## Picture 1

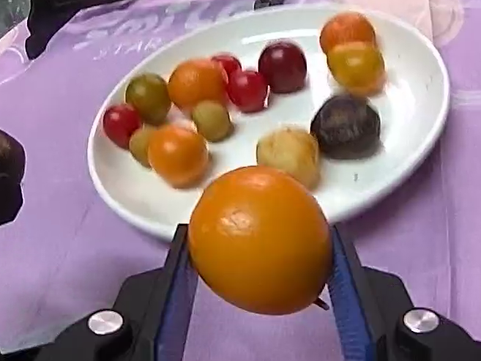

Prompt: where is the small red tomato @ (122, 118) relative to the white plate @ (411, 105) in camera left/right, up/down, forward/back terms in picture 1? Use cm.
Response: left by 20.1, then down by 0.9, then forward by 1.9

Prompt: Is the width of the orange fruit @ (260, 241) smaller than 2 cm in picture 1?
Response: no

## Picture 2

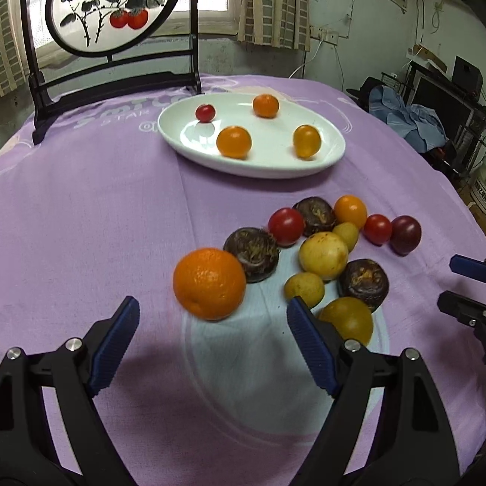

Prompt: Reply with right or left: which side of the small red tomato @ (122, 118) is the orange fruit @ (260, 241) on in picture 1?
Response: right

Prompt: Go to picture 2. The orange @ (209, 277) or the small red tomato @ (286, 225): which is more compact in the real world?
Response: small red tomato

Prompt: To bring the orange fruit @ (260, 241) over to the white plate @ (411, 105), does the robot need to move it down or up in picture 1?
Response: up

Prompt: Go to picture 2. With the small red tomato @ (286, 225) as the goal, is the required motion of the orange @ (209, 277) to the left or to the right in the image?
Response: right

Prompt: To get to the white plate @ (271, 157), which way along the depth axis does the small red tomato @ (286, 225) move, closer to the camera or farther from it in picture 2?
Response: farther

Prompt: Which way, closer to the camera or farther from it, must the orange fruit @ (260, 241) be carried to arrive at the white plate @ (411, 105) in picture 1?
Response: farther

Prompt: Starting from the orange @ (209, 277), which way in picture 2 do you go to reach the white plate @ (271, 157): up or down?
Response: up

